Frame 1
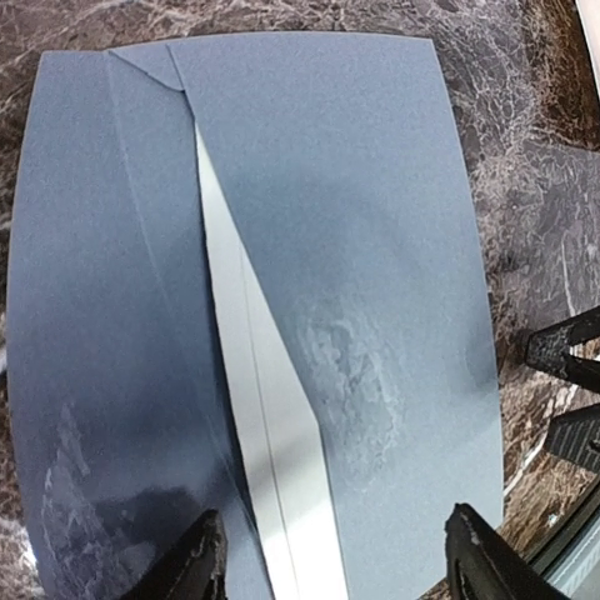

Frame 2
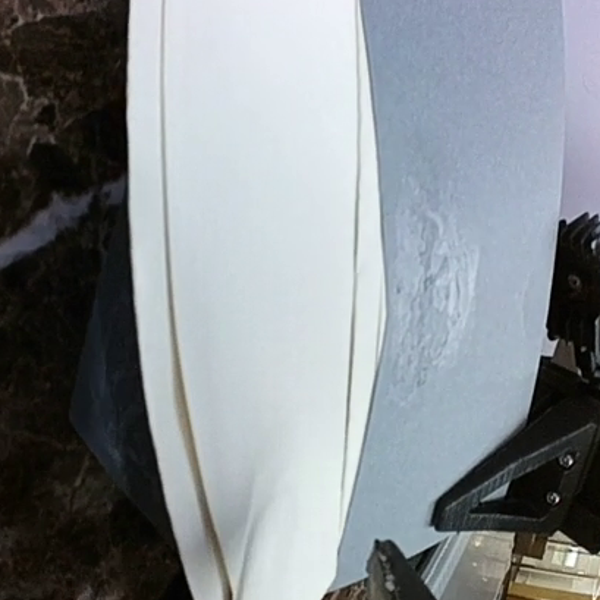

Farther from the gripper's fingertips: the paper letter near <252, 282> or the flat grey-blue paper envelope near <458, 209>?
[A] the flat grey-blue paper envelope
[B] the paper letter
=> [A]
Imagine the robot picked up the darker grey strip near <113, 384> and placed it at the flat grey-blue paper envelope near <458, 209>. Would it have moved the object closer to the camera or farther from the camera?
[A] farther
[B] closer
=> [A]
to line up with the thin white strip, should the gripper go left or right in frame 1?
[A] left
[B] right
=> [A]
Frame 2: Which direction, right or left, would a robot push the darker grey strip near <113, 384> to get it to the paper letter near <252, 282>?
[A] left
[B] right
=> [B]
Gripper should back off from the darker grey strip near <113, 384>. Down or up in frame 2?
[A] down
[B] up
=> [A]
